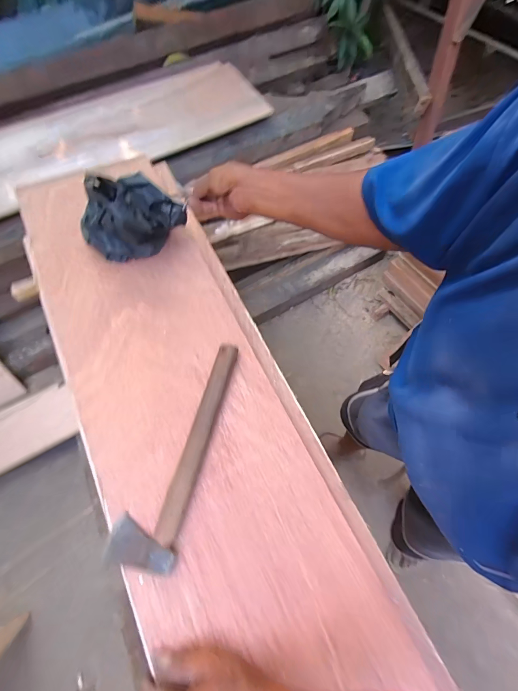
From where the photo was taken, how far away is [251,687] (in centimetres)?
34.2

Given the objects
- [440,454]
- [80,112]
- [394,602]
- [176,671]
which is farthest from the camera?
[80,112]

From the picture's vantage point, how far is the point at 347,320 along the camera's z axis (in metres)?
1.483

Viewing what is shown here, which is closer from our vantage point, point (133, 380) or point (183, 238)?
point (133, 380)

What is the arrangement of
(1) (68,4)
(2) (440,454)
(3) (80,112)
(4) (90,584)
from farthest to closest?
(1) (68,4)
(3) (80,112)
(4) (90,584)
(2) (440,454)

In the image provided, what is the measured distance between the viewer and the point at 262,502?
466 mm

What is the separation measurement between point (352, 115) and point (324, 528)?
5.585ft

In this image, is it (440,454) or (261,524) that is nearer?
(440,454)

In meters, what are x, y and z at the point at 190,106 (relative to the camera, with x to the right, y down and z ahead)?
(-0.300, -1.043, 1.385)

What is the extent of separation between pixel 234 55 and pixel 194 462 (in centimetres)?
177.2

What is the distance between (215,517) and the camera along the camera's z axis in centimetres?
45.6

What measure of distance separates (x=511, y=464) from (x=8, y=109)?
6.250ft

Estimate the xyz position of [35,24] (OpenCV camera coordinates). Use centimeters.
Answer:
(-95.5, -136.8, 135.3)

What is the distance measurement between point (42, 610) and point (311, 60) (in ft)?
8.086

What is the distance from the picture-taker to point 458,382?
10.10 inches

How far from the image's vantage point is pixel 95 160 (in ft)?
4.110

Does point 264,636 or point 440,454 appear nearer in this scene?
point 440,454

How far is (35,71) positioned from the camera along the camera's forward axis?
125.1cm

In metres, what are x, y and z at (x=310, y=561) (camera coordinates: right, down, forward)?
(0.071, 0.296, 0.436)

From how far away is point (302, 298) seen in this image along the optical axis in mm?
1491

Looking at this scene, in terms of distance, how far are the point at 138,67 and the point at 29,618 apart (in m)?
2.136

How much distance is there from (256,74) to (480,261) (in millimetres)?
1799

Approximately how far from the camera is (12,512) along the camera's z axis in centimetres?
115.7
